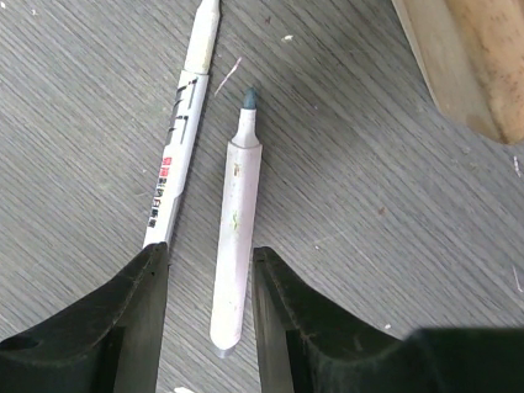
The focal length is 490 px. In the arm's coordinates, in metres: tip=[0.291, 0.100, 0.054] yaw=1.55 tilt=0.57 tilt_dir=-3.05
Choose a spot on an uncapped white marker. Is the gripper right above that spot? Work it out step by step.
Uncapped white marker: at (231, 229)
Where the gripper would land: (217, 211)
Offset right in the image ≈ 0.005 m
Offset up in the image ≈ -0.006 m
Image right, in the arm's axes = (cos(yaw), sin(yaw)) = (cos(1.55), sin(1.55)) = (0.021, 1.000)
Image up, in the arm's axes = (-sin(yaw), cos(yaw)) = (-1.000, 0.021)
Move = offset right × image right + offset up × image up = 0.005 × (0.021, 1.000) + (-0.006) × (-1.000, 0.021) = (0.006, 0.005) m
Target = tip + move = (0.291, 0.100) + (0.006, 0.005) = (0.297, 0.105) m
Length of the move = √(0.006² + 0.005²) = 0.008 m
Lined up (within 0.02 m)? 0.008 < 0.02, so yes
